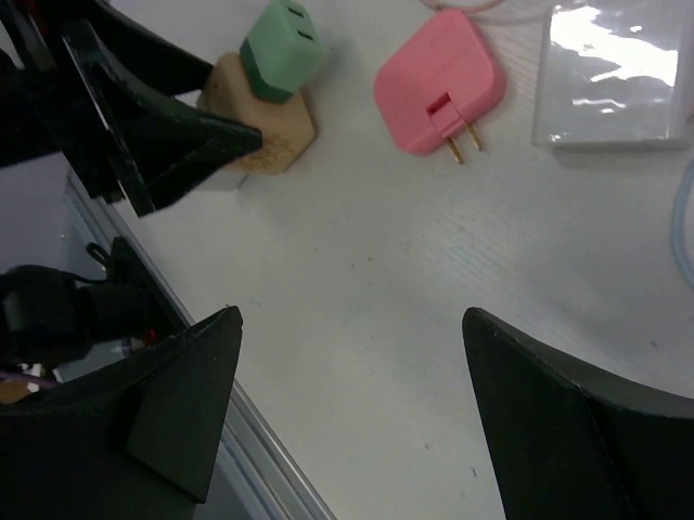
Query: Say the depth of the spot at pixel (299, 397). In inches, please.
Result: Approximately 13.3 inches.
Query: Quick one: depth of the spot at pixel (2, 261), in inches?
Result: It's roughly 25.2 inches from the lens.
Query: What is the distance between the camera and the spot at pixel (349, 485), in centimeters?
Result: About 30.9 centimeters from the camera.
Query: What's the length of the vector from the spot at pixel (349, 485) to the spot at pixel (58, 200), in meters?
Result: Best guess: 0.612 meters.
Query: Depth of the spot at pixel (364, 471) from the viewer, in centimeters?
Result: Its depth is about 29.8 centimeters.
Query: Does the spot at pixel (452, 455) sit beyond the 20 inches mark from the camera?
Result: no
